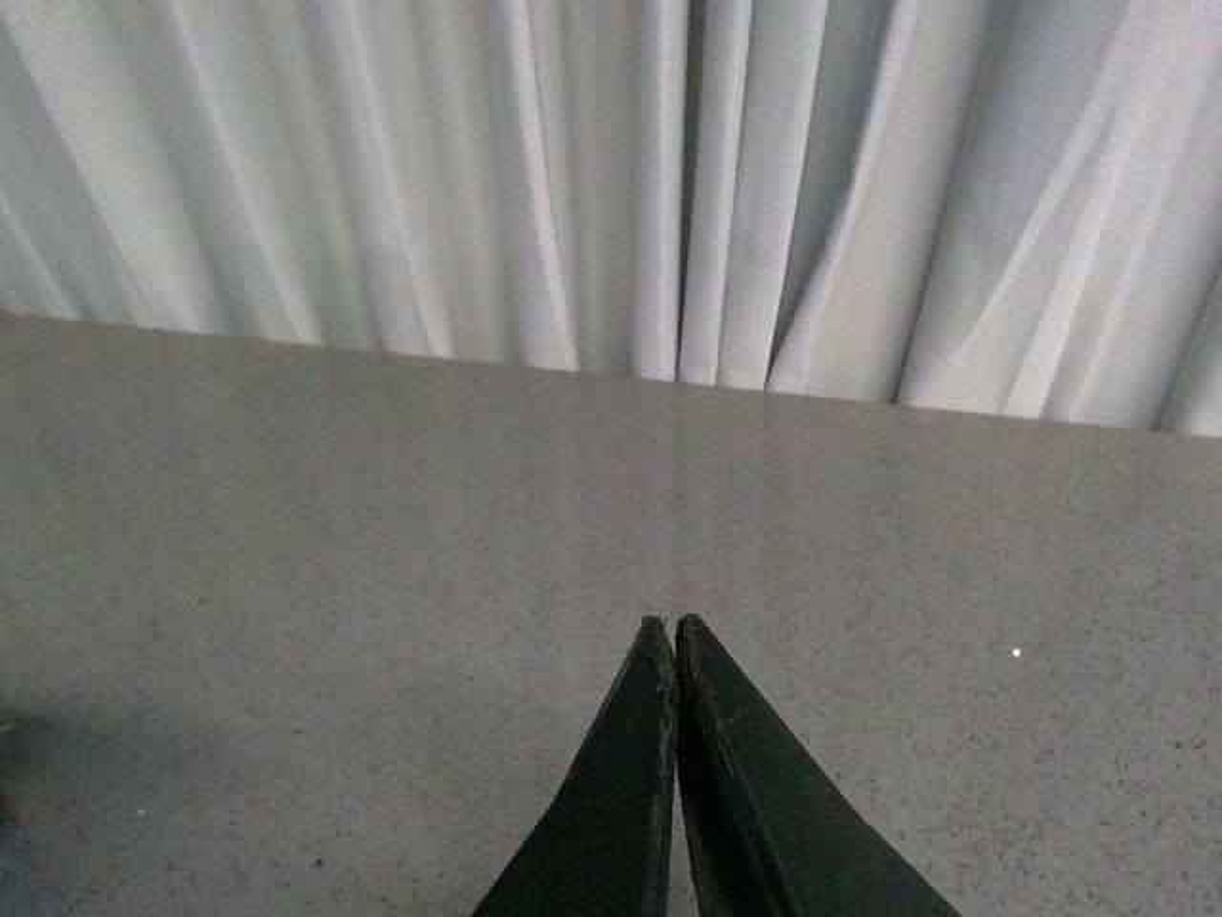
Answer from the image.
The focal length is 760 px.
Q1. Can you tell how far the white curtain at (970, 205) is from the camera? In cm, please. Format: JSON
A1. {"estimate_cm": 49.2}

